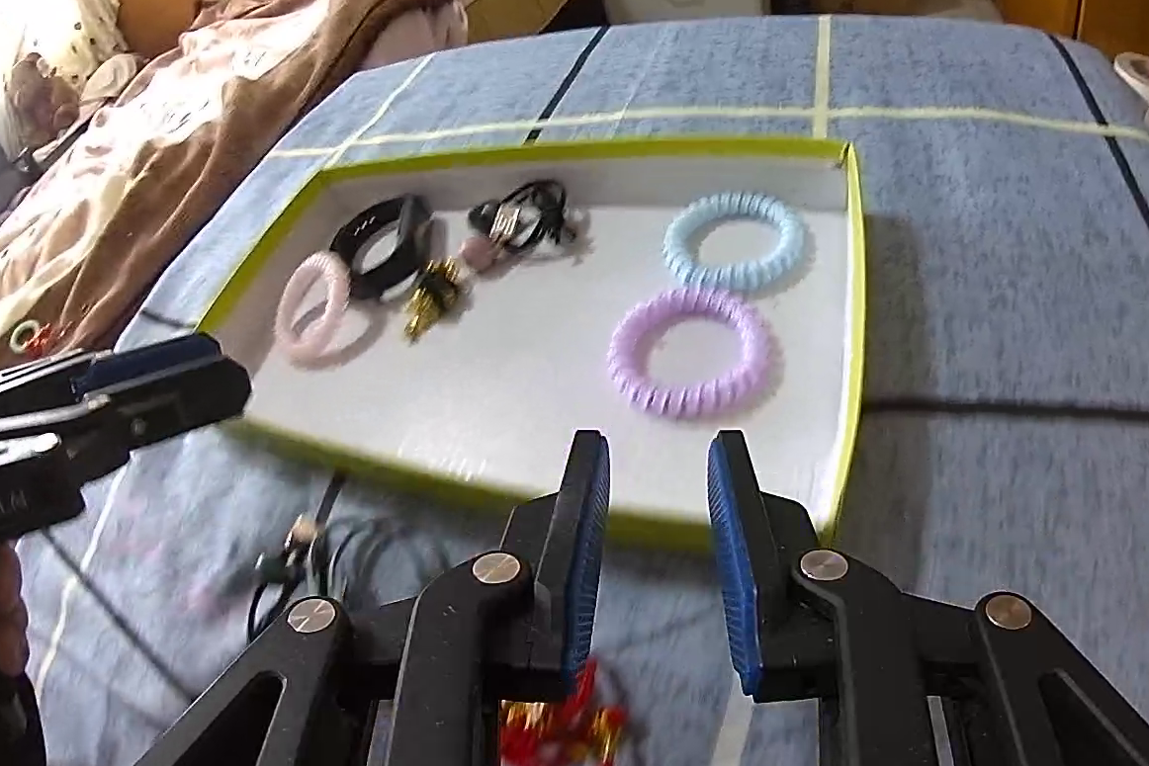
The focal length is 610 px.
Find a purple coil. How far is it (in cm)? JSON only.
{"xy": [737, 386], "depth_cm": 18.7}
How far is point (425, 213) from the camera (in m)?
0.276
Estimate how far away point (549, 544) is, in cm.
8.4
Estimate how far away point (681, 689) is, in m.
0.135
